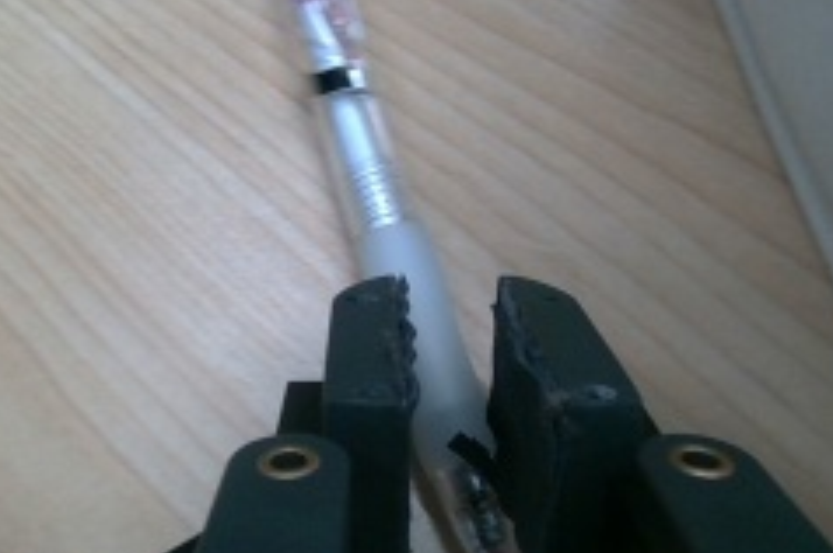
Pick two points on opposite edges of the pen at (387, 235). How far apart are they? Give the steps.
Real span ≈ 1.1 cm
Opposite edges: (358, 245), (422, 225)
Span in the image = √((422 − 358)² + (245 − 225)²) = 67 px
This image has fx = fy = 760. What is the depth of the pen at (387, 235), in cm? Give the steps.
Depth = focal length × real span ÷ span in the image = 760 × 1.1 ÷ 67 = 12.5 cm
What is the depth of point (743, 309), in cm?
12.4
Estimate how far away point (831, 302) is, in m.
0.13
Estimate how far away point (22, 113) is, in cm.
14.0
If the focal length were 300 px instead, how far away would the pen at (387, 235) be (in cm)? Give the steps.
Depth = focal length × real span ÷ span in the image = 300 × 1.1 ÷ 67 = 4.9 cm
